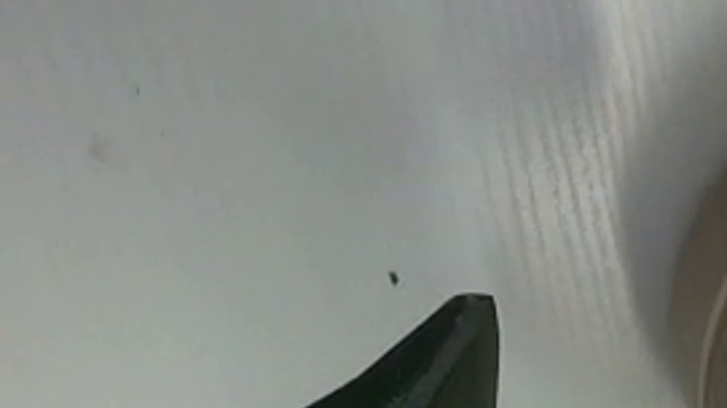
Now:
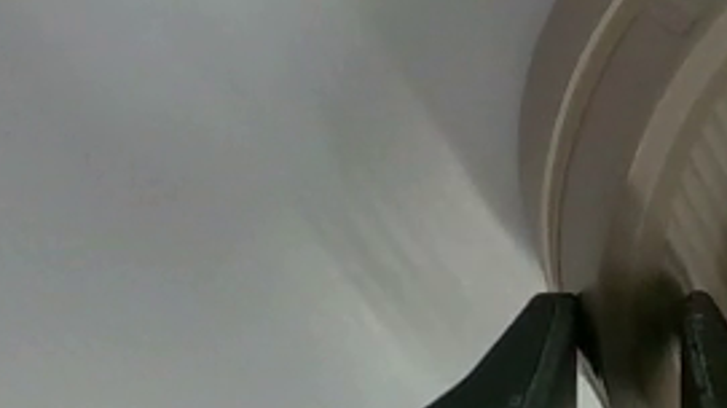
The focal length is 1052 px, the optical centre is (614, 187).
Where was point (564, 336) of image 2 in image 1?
on the gripper
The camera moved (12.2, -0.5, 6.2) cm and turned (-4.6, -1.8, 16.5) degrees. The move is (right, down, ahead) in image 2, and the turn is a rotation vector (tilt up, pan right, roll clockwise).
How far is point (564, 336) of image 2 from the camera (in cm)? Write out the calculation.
Same point in image 1: it moves with the camera, so can't triangulate
Estimated depth ~ 12.7 cm
